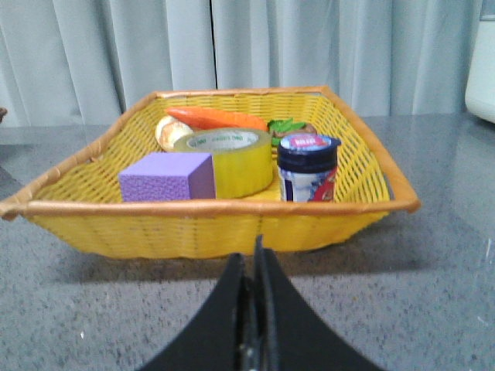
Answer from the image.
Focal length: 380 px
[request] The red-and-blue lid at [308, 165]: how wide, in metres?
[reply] The red-and-blue lid at [308, 165]: about 0.044 metres.
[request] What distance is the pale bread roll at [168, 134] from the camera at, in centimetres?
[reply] 50.0 centimetres.
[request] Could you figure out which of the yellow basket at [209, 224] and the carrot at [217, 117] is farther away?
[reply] I think the carrot.
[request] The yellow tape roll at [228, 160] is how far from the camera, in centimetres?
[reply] About 38.1 centimetres from the camera.
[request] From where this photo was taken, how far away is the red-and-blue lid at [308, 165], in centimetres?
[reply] Close to 28.2 centimetres.
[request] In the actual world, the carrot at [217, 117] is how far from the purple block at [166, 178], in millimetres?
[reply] They're about 236 millimetres apart.
